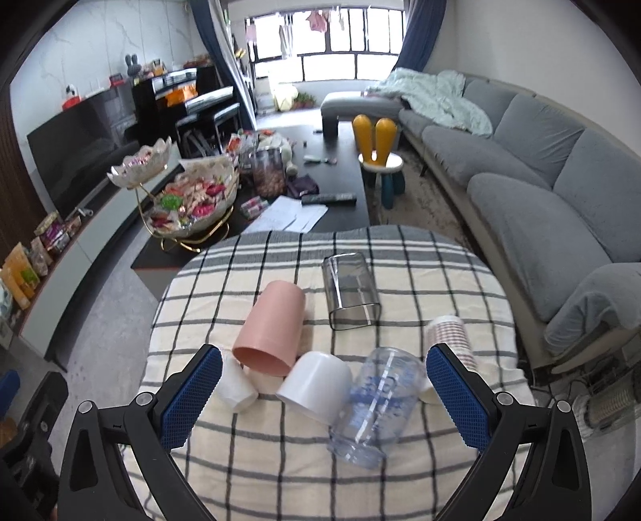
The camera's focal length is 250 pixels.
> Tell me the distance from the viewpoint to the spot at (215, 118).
Somewhere near 193.3cm.
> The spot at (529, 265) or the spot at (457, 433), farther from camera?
The spot at (529, 265) is more distant.
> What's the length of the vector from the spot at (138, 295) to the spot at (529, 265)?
approx 164.5cm
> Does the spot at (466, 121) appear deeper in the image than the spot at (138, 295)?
yes
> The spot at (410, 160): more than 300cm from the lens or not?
no
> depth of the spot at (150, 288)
63.8cm.
